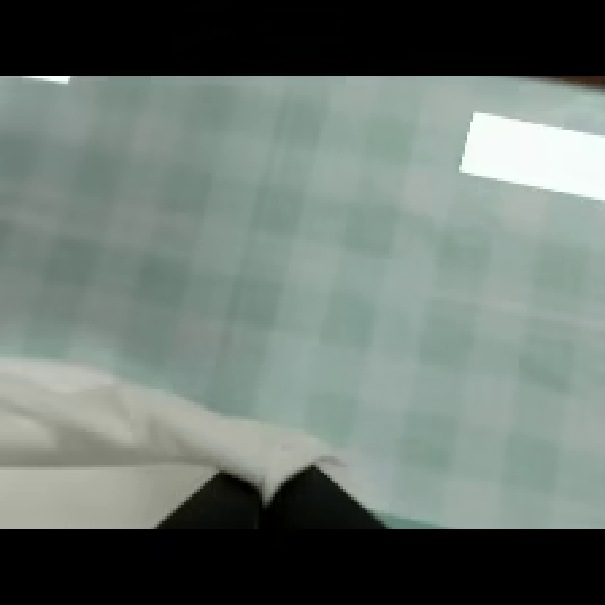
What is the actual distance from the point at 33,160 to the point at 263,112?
19.7cm

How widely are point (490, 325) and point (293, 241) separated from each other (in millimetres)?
167

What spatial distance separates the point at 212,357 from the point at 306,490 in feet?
1.10

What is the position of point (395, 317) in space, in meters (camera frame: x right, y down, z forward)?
(0.104, -0.015, 0.484)

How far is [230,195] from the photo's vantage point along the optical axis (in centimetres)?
50.9

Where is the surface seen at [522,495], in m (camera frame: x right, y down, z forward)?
(0.189, 0.116, 0.452)

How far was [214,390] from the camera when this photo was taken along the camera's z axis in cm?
47.9

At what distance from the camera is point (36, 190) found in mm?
517

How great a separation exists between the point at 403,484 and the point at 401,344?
0.348 feet

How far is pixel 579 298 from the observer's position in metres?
0.48

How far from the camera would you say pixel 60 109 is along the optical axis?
1.732 ft

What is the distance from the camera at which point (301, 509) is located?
0.14 m

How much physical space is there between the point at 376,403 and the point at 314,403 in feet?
0.15

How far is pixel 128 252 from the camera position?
50.5 centimetres

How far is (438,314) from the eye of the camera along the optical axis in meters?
0.48

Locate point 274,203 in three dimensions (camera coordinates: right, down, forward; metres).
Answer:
(0.010, -0.109, 0.506)

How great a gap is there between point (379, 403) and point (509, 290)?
0.14m

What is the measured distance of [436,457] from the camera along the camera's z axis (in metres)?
0.46
